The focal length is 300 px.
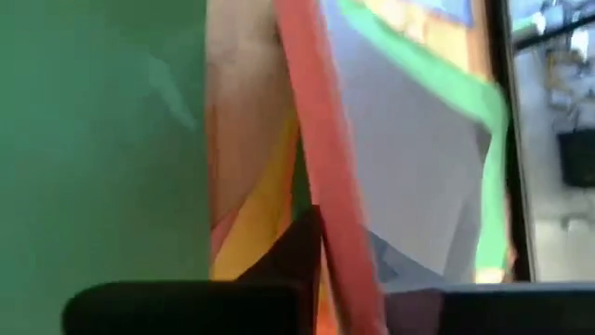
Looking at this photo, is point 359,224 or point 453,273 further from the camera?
point 453,273

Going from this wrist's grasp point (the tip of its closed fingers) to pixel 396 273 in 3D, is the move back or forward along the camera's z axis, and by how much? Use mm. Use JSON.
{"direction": "back", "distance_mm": 47}

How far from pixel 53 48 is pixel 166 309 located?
0.186 metres

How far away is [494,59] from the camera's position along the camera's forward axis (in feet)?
1.231

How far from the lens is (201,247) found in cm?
18.7

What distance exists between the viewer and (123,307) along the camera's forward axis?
34mm

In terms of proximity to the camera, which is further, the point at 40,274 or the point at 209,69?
the point at 209,69

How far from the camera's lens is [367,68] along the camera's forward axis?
0.858 feet

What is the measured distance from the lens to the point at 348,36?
253mm

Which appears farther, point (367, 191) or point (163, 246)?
point (367, 191)

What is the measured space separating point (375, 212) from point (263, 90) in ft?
0.439

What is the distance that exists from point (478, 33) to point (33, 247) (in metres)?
0.457

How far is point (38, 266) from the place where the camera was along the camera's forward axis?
0.150 meters

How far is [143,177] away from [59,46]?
0.267ft

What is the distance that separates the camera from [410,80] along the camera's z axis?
0.289 meters

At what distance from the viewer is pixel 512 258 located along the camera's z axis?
361 mm

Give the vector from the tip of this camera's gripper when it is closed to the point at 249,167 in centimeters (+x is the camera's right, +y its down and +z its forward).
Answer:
(-4.4, -1.9, 9.6)

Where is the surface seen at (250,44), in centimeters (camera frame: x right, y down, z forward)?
(-3.4, -8.8, 21.3)

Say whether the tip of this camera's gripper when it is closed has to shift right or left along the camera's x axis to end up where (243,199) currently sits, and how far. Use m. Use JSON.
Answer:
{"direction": "left", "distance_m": 0.047}

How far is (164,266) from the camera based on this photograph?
17.8 cm

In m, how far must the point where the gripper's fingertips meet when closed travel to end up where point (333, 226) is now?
0.021

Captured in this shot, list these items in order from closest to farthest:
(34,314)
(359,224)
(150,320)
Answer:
1. (150,320)
2. (359,224)
3. (34,314)

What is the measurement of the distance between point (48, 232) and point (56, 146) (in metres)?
0.044

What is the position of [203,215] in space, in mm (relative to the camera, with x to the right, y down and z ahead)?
(-60, 29, 189)

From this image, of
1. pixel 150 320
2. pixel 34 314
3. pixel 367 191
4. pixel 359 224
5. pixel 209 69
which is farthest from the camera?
pixel 367 191

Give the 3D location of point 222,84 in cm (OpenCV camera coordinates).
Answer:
(-5.1, -5.7, 20.2)

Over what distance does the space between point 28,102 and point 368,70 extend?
0.233 m
